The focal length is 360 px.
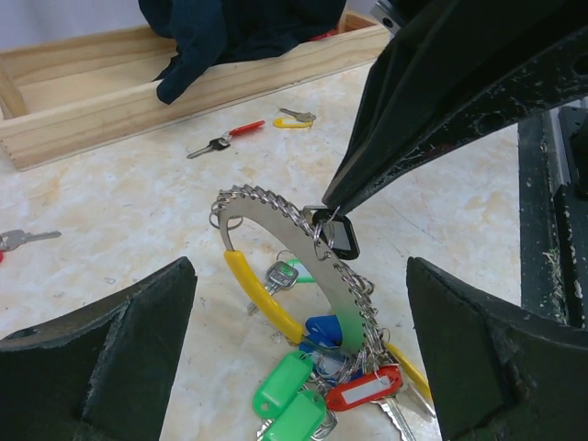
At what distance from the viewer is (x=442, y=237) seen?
1.073 feet

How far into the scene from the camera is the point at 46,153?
1.286 feet

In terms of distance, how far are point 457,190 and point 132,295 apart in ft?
1.152

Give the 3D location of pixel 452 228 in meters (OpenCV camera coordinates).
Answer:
(0.144, 0.007, 0.336)

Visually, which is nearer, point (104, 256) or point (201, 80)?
point (104, 256)

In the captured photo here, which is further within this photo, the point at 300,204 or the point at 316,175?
the point at 316,175

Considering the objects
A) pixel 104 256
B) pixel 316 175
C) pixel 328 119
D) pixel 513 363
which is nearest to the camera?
pixel 513 363

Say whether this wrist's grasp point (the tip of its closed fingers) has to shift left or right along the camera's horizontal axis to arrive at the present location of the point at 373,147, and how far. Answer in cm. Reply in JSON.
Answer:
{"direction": "right", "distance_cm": 3.0}

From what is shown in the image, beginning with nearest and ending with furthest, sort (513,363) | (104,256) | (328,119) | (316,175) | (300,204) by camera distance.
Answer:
(513,363) < (104,256) < (300,204) < (316,175) < (328,119)

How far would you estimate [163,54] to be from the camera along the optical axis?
606 millimetres

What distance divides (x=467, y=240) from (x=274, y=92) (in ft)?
1.123

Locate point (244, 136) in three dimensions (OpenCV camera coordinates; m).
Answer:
(-0.066, -0.104, 0.442)

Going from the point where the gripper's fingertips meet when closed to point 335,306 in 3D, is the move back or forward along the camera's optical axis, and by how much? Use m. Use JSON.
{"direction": "forward", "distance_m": 0.061}

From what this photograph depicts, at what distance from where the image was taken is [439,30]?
0.112 m

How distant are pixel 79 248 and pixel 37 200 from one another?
0.302ft

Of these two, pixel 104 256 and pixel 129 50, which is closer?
pixel 104 256

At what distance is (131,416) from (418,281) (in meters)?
0.103

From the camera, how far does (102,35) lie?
0.549 m

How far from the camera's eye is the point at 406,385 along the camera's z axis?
0.233m

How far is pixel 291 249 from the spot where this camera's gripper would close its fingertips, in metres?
0.057

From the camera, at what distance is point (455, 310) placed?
10.2 centimetres

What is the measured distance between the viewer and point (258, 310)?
0.272 m

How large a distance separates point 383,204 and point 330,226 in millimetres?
182

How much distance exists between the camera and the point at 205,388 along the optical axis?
0.232m

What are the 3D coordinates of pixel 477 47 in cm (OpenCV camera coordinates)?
(5.5, -5.4, 11.0)

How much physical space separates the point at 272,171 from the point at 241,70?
0.172 meters

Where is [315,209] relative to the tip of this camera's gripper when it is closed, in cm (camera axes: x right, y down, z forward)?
(0.8, -2.6, 4.3)
